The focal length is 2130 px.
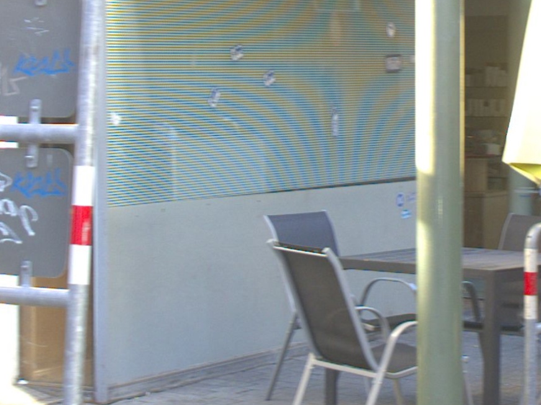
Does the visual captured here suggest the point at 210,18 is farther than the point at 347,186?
No

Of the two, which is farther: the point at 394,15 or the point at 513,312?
the point at 394,15

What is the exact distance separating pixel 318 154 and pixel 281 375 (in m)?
1.33

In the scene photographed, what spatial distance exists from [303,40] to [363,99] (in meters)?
0.74

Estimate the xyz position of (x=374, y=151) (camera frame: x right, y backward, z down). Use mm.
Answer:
(601, -12294, -292)

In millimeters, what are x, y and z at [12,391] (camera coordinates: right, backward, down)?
(-1242, -10234, 901)

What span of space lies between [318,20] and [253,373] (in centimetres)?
197

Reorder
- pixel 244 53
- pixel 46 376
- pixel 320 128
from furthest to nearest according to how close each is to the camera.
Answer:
1. pixel 320 128
2. pixel 244 53
3. pixel 46 376

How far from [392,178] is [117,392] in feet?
10.1

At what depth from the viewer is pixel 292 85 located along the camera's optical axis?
11.5 m

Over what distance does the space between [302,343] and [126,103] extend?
1.42m

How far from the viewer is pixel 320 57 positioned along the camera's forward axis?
1169 cm

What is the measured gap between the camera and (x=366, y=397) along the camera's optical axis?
34.9 feet

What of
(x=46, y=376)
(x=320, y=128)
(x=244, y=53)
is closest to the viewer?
(x=46, y=376)

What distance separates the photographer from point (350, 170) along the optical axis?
39.5 ft

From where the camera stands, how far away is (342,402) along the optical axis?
9.90 m

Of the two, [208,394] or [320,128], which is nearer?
[208,394]

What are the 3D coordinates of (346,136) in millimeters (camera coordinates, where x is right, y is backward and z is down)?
(430, -11976, -370)

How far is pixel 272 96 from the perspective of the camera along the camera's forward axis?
1126 centimetres

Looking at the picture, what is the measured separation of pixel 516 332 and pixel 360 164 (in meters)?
2.50

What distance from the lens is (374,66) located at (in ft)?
40.2

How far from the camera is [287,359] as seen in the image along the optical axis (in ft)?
37.8

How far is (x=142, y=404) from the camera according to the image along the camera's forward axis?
33.6ft
